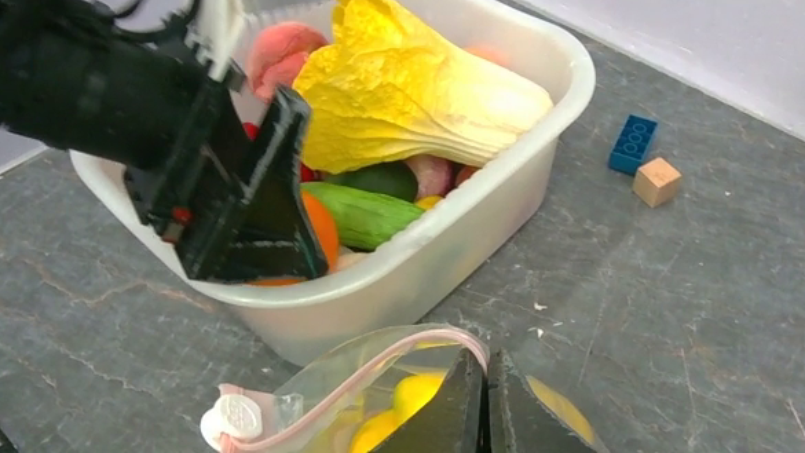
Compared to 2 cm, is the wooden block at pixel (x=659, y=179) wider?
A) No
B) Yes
B
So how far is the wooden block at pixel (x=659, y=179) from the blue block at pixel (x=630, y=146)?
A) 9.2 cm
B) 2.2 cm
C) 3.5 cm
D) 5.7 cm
D
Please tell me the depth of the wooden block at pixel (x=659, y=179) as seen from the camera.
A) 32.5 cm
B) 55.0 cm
B
